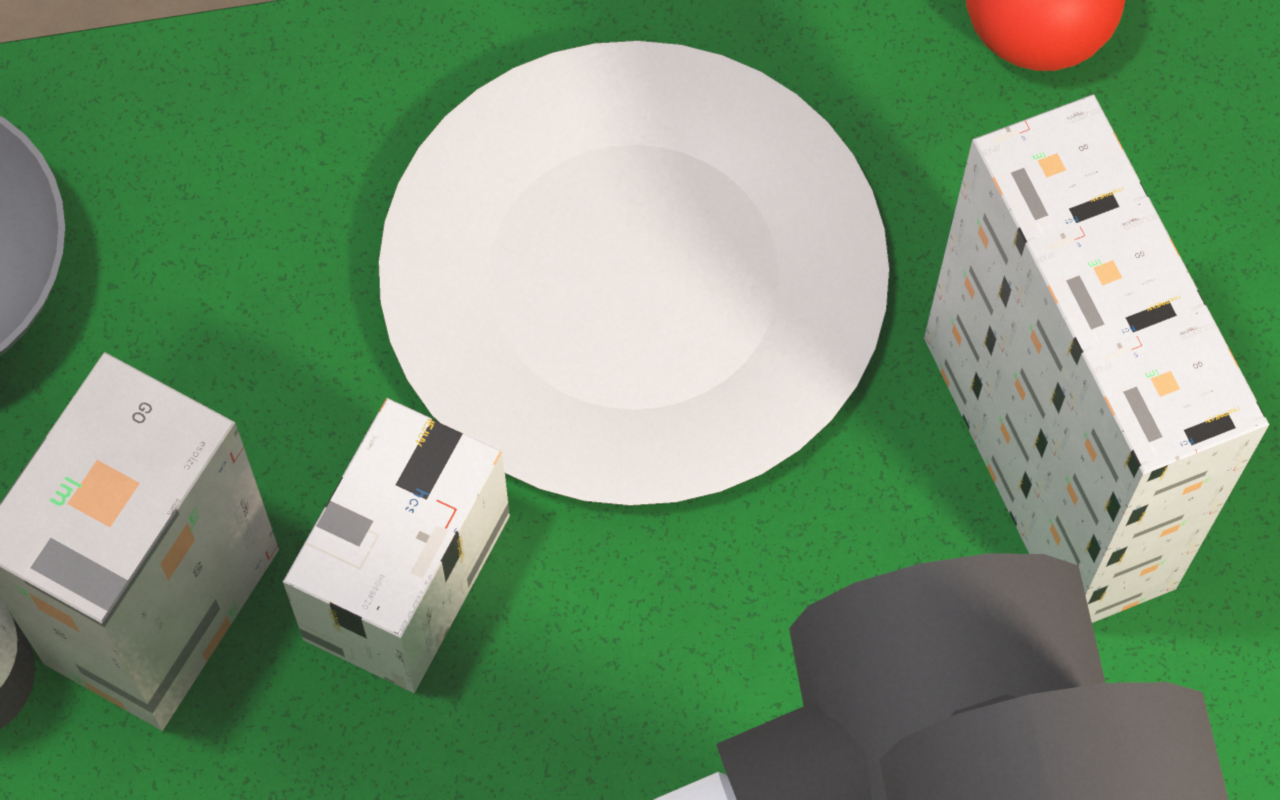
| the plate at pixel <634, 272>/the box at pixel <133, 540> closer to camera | The box. |
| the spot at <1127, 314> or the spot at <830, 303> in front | The spot at <1127, 314>. |
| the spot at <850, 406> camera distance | 1.31 m. |
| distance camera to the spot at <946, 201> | 1.34 m. |
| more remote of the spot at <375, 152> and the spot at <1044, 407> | The spot at <375, 152>. |
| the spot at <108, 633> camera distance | 1.11 m. |
